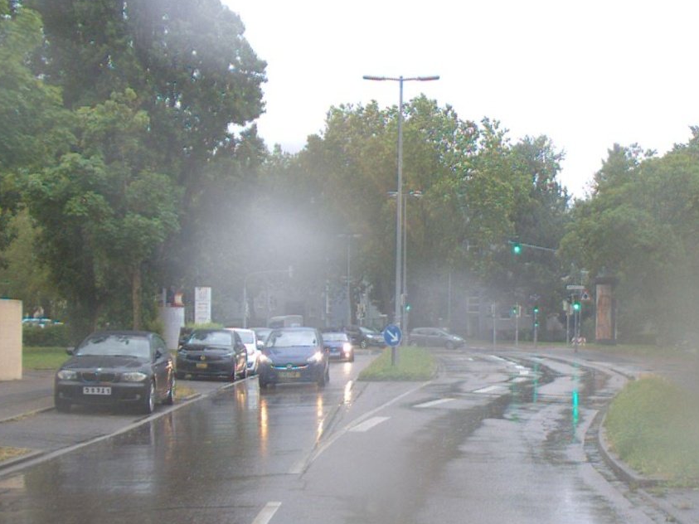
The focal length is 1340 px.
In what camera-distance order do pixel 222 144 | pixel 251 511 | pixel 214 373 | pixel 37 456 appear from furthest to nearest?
1. pixel 222 144
2. pixel 214 373
3. pixel 37 456
4. pixel 251 511

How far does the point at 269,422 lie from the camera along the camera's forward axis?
1343 inches

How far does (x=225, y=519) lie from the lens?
10.8 meters

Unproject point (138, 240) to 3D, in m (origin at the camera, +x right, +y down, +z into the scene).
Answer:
(-4.44, -0.42, 28.74)

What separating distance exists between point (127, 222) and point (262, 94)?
105 ft

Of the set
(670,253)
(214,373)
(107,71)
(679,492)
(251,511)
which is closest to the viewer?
(251,511)

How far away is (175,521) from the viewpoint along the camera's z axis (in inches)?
424

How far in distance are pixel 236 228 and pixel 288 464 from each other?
46978 millimetres

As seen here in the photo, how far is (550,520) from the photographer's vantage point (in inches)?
419

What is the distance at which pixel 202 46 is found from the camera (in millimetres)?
58137

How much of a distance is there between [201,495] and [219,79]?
46.8 meters

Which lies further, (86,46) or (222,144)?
(222,144)

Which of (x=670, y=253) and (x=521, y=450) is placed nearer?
(x=521, y=450)

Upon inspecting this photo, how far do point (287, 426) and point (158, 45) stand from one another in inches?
1057

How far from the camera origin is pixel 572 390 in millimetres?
76917

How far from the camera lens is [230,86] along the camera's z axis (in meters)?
59.1

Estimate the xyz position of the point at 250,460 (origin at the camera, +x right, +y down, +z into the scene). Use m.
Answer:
(-1.12, 2.17, 15.38)

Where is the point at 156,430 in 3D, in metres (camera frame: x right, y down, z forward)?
(-3.47, 2.91, 24.42)

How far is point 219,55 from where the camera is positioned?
58189mm

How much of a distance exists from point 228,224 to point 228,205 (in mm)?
2607

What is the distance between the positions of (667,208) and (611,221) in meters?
3.77

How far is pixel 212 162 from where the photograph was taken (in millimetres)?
60915

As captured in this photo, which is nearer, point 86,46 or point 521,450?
point 521,450
